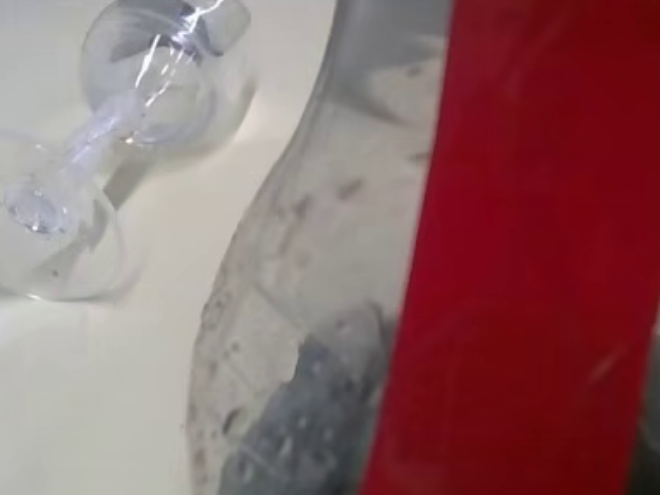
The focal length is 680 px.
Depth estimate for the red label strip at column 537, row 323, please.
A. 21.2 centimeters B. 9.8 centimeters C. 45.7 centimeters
B.
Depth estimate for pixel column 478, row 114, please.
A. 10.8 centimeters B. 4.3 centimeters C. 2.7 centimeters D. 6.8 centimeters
A.
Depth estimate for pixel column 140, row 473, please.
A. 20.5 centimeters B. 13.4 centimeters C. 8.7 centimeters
A.
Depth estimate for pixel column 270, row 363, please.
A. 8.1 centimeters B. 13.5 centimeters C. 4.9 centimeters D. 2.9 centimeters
B.
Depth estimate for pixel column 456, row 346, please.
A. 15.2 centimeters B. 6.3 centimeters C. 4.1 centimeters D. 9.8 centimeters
D.
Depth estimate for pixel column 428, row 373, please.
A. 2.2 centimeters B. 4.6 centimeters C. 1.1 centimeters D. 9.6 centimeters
D.
